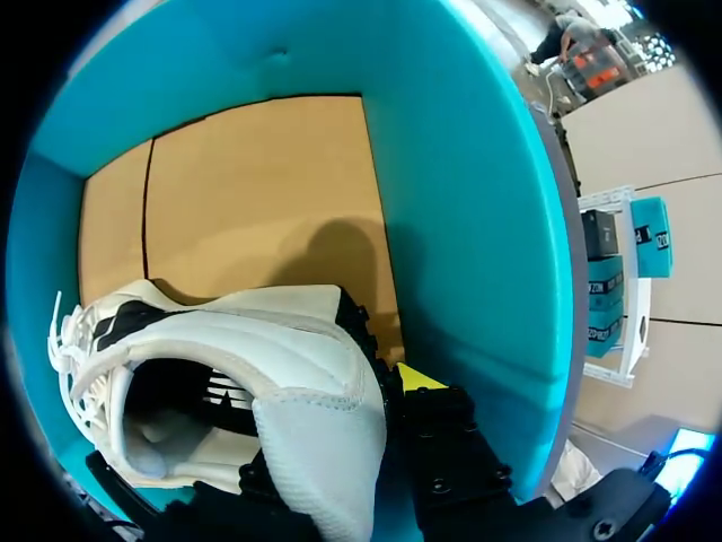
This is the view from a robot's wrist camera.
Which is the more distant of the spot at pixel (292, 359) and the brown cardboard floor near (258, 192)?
brown cardboard floor near (258, 192)
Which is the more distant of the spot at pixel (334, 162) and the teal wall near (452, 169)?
spot at pixel (334, 162)
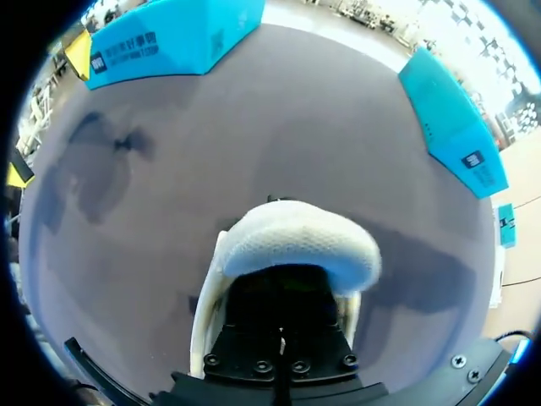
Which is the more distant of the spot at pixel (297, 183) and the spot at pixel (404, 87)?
spot at pixel (404, 87)
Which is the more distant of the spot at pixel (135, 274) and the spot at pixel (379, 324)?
spot at pixel (379, 324)
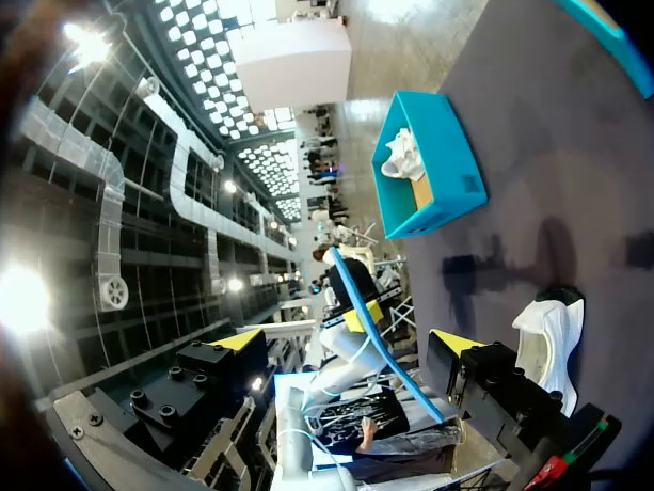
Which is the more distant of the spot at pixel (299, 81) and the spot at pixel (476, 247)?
spot at pixel (299, 81)
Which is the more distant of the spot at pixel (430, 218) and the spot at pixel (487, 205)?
spot at pixel (430, 218)
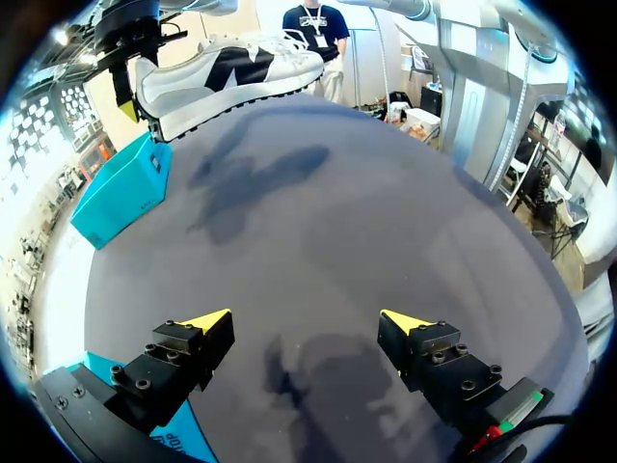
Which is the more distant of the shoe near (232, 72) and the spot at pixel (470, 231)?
spot at pixel (470, 231)
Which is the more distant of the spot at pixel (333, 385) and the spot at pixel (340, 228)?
spot at pixel (340, 228)
